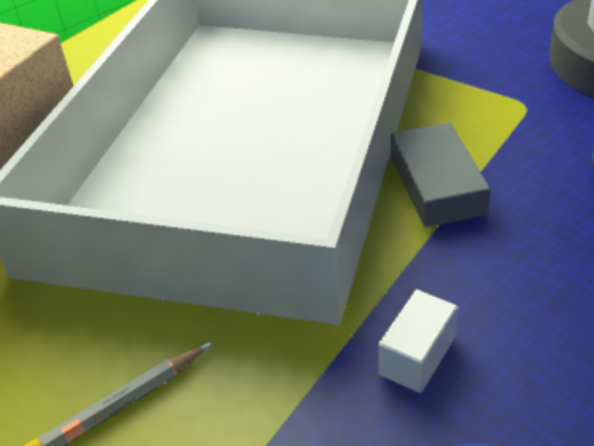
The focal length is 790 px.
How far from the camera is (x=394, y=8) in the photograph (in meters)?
0.582

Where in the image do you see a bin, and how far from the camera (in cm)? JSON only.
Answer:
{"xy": [219, 143], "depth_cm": 52.2}

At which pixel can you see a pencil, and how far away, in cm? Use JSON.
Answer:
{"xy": [105, 408], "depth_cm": 37.3}

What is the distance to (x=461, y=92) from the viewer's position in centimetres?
55.1

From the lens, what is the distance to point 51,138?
1.519 ft

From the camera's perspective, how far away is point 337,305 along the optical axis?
1.303ft

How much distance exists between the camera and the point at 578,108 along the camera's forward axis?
52.7 centimetres

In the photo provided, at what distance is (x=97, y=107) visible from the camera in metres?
0.506

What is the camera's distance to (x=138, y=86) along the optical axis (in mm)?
555

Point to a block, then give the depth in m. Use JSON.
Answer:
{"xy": [418, 340], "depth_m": 0.365}
